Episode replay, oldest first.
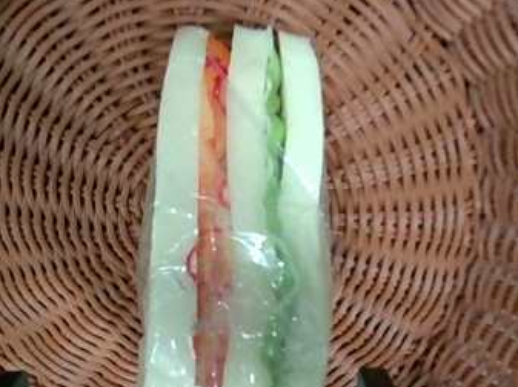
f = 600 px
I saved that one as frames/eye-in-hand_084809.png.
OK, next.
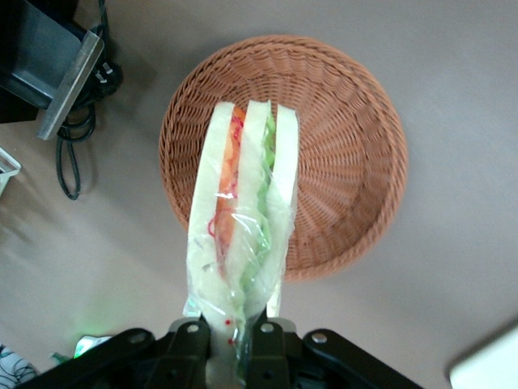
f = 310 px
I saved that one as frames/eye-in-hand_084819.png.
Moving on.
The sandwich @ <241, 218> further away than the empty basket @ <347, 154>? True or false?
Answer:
false
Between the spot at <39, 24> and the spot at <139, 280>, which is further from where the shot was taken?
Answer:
The spot at <139, 280> sits farther back.
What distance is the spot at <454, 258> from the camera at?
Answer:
The spot at <454, 258> sits about 41.0 cm away.
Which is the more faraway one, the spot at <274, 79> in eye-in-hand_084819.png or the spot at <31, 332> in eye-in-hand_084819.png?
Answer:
The farther one is the spot at <31, 332> in eye-in-hand_084819.png.
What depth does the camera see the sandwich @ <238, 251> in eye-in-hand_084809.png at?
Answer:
Its depth is about 16.2 cm.
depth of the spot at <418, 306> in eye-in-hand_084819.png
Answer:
Somewhere near 44.4 cm.
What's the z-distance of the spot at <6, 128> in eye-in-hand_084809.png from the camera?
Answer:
About 23.2 cm.
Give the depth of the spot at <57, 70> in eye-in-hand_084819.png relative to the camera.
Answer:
38.7 cm or so.
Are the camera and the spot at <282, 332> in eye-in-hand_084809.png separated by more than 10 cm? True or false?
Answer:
true
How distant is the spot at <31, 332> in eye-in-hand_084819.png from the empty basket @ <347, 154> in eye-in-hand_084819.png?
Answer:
Around 73.2 cm, point to point.
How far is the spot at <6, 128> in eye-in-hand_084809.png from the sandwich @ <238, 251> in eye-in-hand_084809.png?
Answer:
About 12.3 cm apart.
